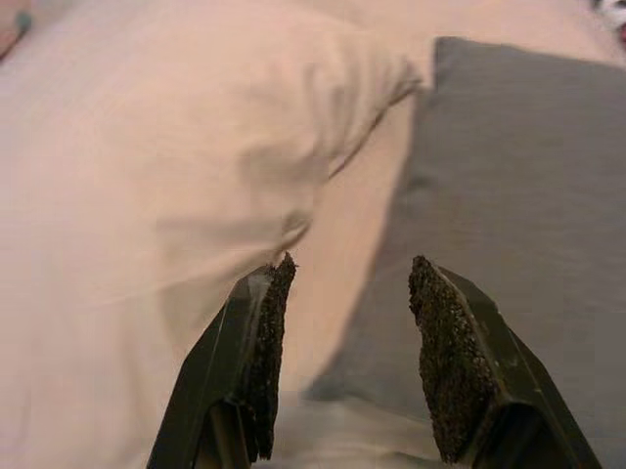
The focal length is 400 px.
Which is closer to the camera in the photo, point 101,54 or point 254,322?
point 254,322

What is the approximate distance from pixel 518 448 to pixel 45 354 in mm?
254

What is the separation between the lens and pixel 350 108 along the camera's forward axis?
412 millimetres

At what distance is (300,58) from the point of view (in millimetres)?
374

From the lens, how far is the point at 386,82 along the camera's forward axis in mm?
458

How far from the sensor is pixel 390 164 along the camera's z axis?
0.457 meters

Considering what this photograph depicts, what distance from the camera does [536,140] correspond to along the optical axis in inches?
11.94

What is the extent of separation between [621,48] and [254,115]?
51.3cm

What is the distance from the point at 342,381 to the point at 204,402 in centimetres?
23.1

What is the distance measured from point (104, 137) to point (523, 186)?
306 millimetres

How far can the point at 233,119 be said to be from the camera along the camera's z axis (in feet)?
1.042

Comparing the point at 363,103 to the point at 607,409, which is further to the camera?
the point at 363,103

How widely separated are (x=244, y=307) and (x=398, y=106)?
47.8 centimetres

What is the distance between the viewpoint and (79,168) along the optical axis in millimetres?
274

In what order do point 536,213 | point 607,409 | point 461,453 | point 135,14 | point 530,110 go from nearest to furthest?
point 461,453, point 607,409, point 536,213, point 530,110, point 135,14

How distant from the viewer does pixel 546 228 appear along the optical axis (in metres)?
0.264

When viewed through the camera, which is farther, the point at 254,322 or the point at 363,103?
the point at 363,103

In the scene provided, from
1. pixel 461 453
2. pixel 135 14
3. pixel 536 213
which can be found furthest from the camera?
pixel 135 14

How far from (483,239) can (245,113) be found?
0.208 meters

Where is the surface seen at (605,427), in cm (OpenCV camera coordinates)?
(16.7, 11.2, 22.4)

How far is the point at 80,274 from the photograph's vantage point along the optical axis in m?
0.244

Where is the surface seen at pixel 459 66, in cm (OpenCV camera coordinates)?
(14.7, -16.3, 39.1)

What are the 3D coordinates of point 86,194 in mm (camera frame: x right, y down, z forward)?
(-151, -24, 265)
